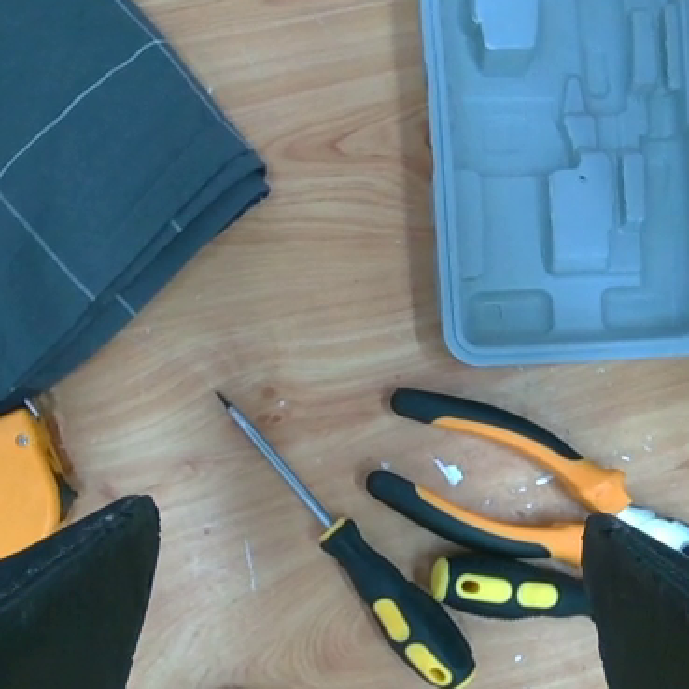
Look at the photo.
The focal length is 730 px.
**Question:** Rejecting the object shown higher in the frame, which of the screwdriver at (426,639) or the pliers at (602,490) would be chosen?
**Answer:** the screwdriver

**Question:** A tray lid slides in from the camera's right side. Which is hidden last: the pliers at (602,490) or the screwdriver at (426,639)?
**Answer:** the screwdriver

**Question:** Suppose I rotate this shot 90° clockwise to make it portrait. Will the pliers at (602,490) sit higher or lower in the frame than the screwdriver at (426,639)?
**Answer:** lower

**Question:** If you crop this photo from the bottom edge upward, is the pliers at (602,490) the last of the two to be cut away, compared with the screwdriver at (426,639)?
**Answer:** yes

